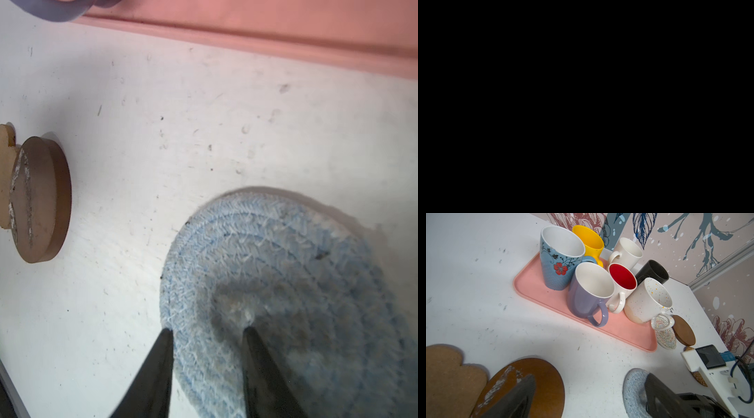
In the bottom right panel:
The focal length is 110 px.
From the camera's point of view, how much farther is the point at (528, 339) than the point at (520, 367)? Measure in millimetres. A rough figure will do.
around 34 millimeters
Which is closer: the tray located at (621, 330), the scuffed disc located at (546, 382)?
the scuffed disc
distance from camera to the point at (501, 365)? Measure in millimetres. A rough figure will do.
around 177 millimeters
The point at (700, 260) vs the point at (612, 311): how much deeper into the scene is the first? Measure in millimetres. A rough figure will do.
around 321 millimeters
